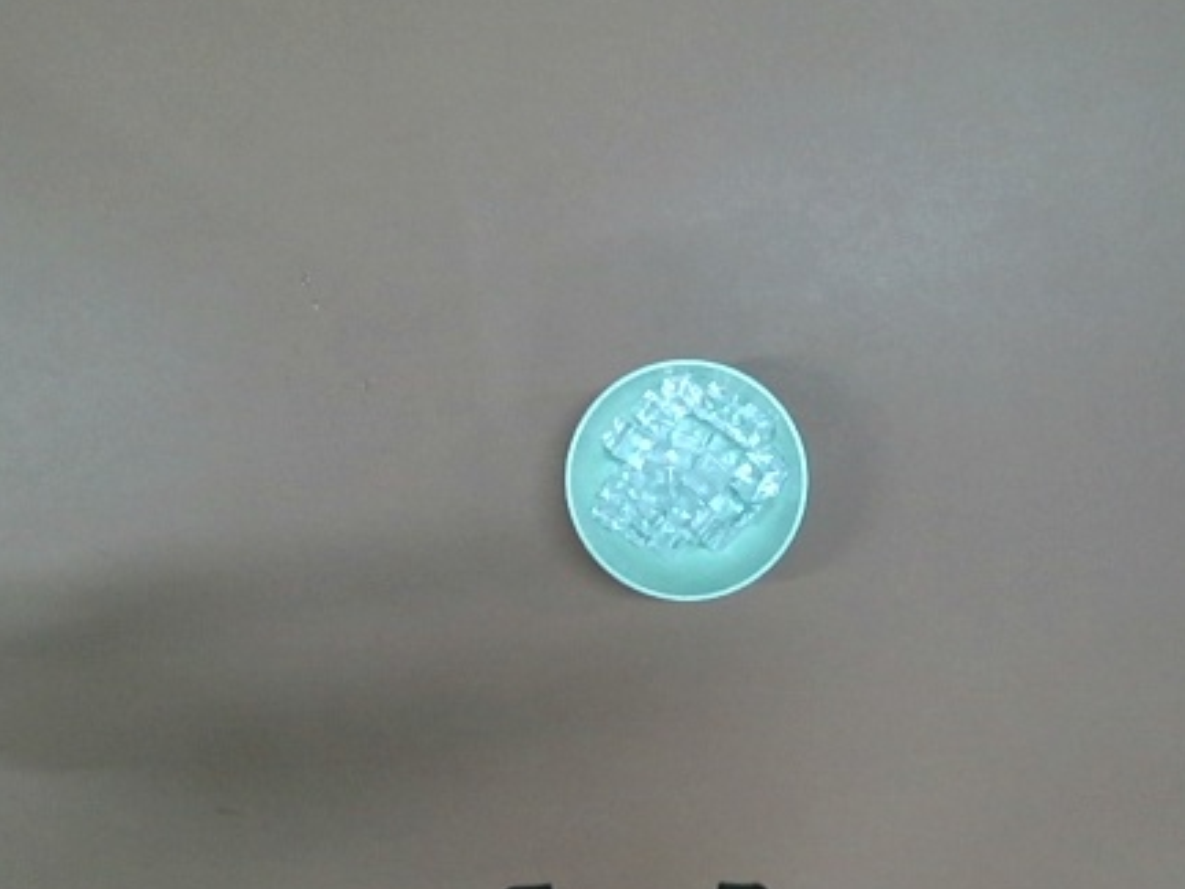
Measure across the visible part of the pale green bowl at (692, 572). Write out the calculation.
Actual size ~ 13.6 cm
Edge pixels: (566, 480), (807, 480)
Size in the image = 807 - 566 = 241 px
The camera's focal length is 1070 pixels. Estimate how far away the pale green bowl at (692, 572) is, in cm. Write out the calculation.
Depth = focal length * actual size / size in the image = 1070 * 13.6 / 241 = 60.4 cm
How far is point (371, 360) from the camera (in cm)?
63.3
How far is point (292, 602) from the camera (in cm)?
66.1
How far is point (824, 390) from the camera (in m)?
0.630
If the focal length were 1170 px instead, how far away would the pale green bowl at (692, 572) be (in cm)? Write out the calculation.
Depth = focal length * actual size / size in the image = 1170 * 13.6 / 241 = 66.0 cm
